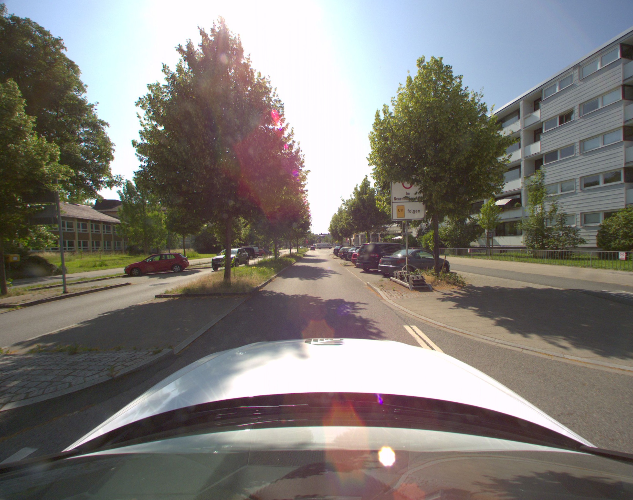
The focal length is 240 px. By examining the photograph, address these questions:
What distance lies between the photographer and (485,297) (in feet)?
20.3

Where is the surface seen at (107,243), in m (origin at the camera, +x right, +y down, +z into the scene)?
(-53.38, -1.21, 59.27)

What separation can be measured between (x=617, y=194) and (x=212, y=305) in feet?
82.0

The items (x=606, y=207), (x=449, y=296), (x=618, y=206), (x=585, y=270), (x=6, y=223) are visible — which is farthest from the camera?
(x=606, y=207)

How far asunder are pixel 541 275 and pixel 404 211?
20.0 feet

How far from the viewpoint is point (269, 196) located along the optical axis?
8935 mm

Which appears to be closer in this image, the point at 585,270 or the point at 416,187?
the point at 416,187

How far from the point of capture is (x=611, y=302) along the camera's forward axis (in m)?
5.31

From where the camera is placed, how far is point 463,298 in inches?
245

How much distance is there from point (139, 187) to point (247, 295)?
5118mm

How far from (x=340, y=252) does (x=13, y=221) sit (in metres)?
23.5

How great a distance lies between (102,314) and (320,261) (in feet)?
56.1

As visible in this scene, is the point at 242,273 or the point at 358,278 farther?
the point at 358,278

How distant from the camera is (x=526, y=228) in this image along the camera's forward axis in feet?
56.3

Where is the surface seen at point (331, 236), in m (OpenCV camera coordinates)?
(1.92, -2.11, 43.00)

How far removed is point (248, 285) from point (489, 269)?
440 inches

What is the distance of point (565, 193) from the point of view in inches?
732

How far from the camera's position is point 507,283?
26.1 feet

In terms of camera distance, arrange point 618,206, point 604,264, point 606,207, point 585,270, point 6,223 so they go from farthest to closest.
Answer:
point 606,207
point 618,206
point 604,264
point 585,270
point 6,223

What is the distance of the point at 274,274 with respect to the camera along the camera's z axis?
11.3 meters

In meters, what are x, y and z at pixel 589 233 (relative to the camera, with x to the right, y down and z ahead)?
(19.48, -1.10, 17.20)

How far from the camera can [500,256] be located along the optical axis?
18.1m

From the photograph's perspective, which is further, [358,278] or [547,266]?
[547,266]
